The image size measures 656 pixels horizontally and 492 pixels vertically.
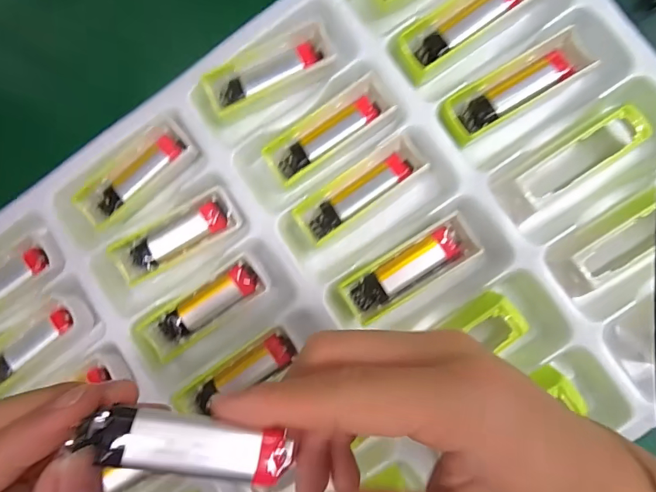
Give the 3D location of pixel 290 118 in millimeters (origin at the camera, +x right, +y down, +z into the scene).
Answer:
(-24, -80, 271)

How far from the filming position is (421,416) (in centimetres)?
12.8

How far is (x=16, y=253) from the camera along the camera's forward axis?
0.28 metres

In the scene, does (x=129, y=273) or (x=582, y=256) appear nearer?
(x=582, y=256)

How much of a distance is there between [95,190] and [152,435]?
19.3 cm

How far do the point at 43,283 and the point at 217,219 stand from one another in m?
0.12

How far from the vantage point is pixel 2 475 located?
0.12 m

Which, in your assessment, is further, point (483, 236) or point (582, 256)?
point (483, 236)

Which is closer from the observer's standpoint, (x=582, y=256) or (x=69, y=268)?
(x=582, y=256)

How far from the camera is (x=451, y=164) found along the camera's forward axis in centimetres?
24.8

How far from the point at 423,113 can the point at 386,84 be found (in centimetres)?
2.7

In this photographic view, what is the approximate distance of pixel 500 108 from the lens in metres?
0.25

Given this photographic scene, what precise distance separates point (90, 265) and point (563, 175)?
29.4 centimetres

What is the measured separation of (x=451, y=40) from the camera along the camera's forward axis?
0.25 meters

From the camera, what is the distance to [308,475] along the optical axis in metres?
0.16

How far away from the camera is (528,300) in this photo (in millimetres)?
252

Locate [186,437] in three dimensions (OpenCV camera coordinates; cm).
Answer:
(-4.4, 5.9, 13.5)

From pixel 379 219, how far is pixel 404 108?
6.7 centimetres

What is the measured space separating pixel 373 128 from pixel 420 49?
0.06m

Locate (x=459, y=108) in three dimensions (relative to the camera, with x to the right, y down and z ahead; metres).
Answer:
(0.077, -0.081, 0.255)

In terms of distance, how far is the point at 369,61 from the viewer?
0.26 metres
